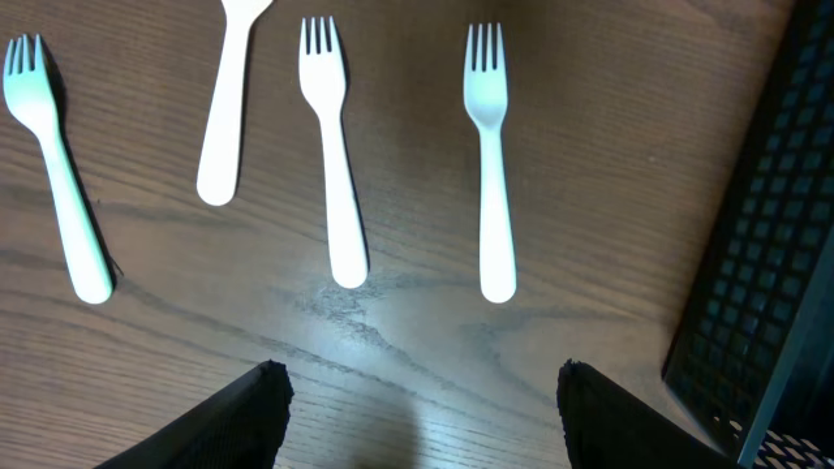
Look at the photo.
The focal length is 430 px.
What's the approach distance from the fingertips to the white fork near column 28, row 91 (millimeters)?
about 176 mm
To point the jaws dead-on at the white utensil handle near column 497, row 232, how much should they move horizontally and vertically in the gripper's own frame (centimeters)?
right: 4.7 cm, down: 4.0 cm
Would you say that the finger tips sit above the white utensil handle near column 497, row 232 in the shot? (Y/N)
N
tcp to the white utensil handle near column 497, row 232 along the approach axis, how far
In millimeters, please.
about 163 mm
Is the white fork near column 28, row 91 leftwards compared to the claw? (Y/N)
Y
